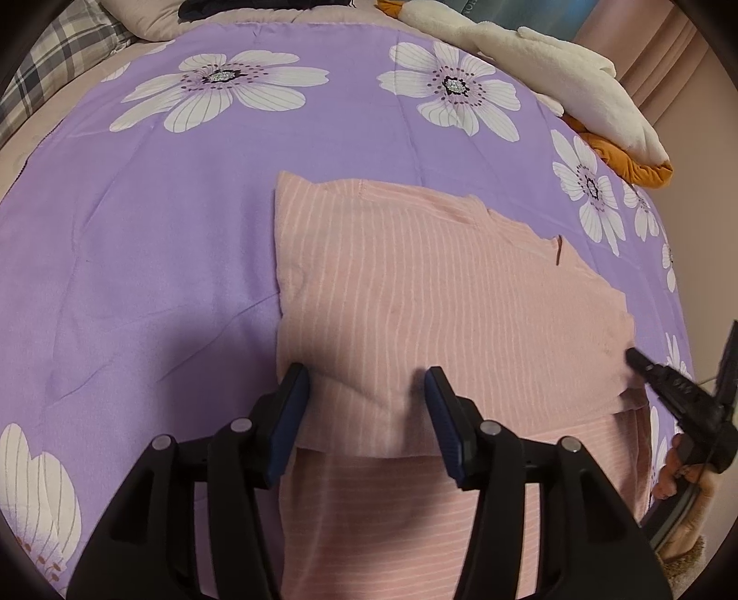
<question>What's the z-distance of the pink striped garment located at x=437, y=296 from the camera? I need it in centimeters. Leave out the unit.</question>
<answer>14.4</answer>
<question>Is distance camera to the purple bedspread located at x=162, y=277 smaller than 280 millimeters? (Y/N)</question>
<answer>Y</answer>
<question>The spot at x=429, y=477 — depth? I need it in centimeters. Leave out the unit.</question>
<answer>10.9</answer>
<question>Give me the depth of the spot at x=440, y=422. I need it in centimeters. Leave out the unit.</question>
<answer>8.7</answer>
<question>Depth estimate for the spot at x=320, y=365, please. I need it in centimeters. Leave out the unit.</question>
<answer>10.8</answer>
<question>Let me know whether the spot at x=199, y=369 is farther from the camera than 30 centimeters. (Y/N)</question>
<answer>N</answer>
